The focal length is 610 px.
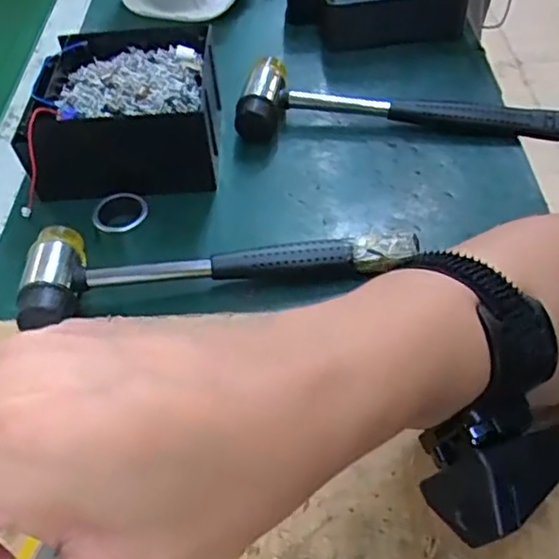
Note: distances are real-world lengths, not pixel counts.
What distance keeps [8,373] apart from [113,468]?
0.108ft

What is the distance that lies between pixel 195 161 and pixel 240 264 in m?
0.103

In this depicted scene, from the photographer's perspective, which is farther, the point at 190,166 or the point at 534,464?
the point at 190,166

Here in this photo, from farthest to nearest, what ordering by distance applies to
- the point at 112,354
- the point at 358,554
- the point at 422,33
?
the point at 422,33 → the point at 358,554 → the point at 112,354

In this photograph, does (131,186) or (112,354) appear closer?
(112,354)

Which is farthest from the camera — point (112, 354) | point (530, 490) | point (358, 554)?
point (358, 554)

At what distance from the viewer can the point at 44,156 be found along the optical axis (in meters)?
0.453

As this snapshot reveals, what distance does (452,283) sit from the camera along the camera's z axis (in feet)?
0.781

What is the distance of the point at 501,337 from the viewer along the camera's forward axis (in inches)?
9.04

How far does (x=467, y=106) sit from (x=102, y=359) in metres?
0.419

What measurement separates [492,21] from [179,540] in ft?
6.808

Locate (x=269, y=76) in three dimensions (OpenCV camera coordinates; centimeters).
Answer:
(-0.9, -16.8, 50.8)

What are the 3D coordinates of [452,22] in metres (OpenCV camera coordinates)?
(0.159, -0.235, 0.562)

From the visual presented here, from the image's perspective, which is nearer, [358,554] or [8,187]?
[358,554]

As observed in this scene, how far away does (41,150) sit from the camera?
0.449 m

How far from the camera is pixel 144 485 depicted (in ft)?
0.462

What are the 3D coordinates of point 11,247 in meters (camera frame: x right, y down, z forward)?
(-0.194, -0.023, 0.446)

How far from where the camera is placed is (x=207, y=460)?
152 millimetres

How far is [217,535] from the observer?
6.17 inches

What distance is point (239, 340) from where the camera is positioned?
0.180m

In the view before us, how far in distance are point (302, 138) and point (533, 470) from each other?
1.117 feet

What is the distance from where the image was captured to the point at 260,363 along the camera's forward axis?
175 millimetres

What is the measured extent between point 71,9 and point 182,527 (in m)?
0.656
